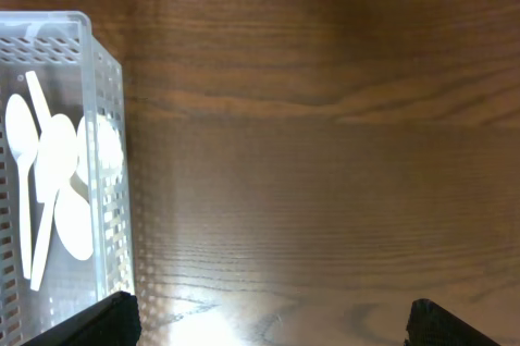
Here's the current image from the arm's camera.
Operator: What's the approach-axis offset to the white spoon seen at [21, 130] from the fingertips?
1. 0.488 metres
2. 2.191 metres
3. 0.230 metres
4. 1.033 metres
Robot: 3
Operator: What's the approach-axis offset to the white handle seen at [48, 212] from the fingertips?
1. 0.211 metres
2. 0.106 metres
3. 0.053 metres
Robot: 1
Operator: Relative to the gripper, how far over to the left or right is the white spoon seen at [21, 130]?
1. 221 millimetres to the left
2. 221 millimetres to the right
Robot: 1
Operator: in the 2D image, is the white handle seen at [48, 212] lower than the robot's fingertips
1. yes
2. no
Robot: 2
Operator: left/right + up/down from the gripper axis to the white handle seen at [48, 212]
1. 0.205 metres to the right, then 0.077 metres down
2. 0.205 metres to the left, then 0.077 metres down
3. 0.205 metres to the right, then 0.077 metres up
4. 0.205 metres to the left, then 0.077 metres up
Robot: 2
